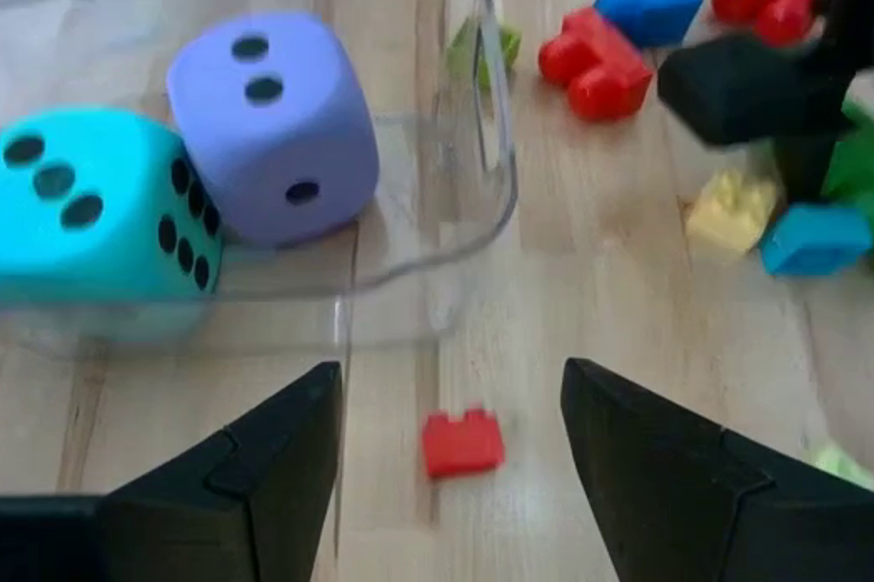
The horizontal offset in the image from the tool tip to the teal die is 0.138 metres to the left.
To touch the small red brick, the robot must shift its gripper 0.012 metres to the right, 0.078 metres down and 0.086 metres forward.
